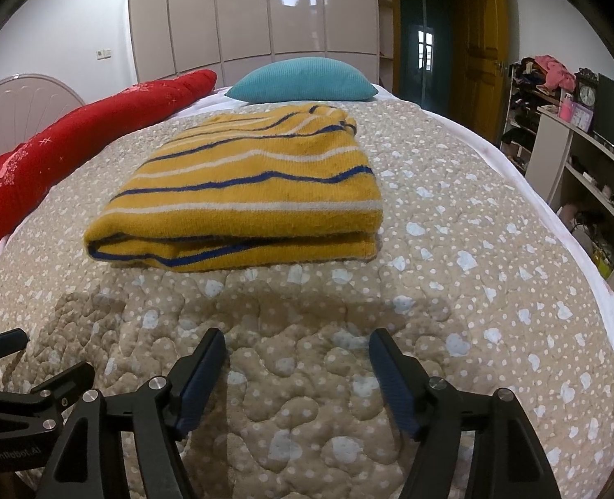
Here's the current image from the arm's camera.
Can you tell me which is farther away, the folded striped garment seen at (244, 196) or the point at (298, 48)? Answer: The point at (298, 48) lies farther out.
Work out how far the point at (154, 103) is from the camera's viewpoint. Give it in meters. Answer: 0.647m.
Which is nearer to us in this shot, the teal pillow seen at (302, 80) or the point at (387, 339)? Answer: The point at (387, 339), I think.
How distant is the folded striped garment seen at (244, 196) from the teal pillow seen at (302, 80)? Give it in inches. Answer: It comes to 25.7in.
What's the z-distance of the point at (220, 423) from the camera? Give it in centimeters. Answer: Its depth is about 8.8cm.
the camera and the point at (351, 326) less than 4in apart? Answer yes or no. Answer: No.
